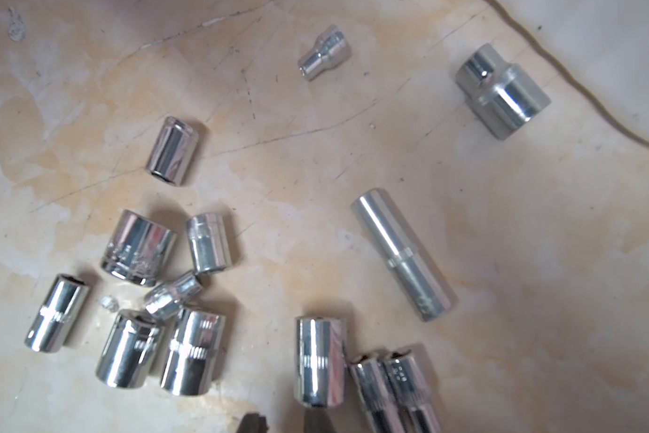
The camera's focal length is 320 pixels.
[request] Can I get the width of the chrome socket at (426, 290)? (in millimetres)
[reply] Around 13 millimetres across.
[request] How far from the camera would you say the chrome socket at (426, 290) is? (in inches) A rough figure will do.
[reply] Roughly 5 inches.
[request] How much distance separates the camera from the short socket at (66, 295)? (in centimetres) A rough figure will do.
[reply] The camera is 12 centimetres from the short socket at (66, 295).
